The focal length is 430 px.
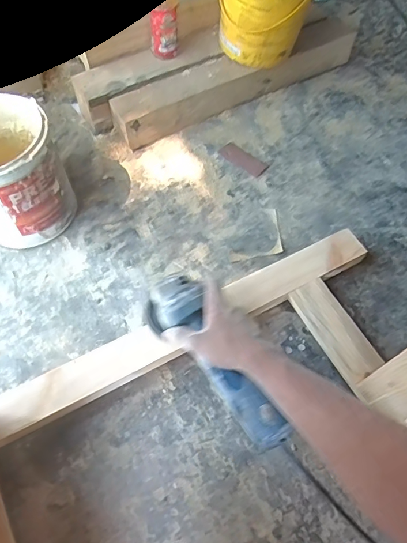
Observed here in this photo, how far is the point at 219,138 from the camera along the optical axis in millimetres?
941

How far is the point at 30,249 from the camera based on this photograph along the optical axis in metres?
0.779

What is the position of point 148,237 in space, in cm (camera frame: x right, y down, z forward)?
(-10.1, -6.2, 78.7)

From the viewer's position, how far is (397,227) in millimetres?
813

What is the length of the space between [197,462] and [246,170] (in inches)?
21.69

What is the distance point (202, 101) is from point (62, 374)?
0.607m

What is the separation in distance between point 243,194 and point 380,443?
581 mm

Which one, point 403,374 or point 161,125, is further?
point 161,125

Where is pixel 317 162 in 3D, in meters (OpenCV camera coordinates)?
(0.235, -0.223, 0.876)

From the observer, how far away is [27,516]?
0.562m

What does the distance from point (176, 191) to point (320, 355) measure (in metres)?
0.413

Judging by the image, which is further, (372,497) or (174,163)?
(174,163)

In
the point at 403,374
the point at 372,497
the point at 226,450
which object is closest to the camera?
the point at 372,497

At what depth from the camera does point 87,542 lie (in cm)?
55.3

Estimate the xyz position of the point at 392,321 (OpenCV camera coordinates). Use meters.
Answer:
(0.318, 0.085, 0.718)

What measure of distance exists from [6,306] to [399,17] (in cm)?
121.6

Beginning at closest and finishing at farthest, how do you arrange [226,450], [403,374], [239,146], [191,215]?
[403,374] < [226,450] < [191,215] < [239,146]

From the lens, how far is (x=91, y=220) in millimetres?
789

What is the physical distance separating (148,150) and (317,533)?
73.7cm

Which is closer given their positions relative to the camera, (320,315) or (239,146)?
(320,315)

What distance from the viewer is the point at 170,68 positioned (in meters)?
0.898

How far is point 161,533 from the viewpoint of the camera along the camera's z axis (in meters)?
0.566

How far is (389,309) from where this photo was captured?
0.733 meters
